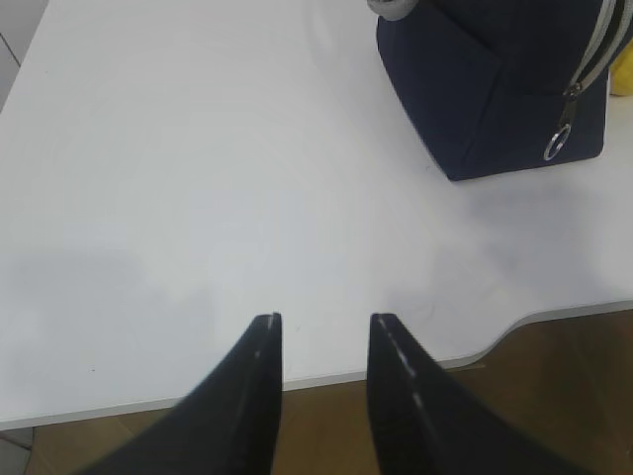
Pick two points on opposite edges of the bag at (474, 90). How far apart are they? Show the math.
Actual span ≈ 18.8 cm
Opposite edges: (395, 90), (606, 90)
Span in the image = 606 - 395 = 211 px
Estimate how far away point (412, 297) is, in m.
0.367
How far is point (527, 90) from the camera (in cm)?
33.6
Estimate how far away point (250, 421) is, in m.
0.076
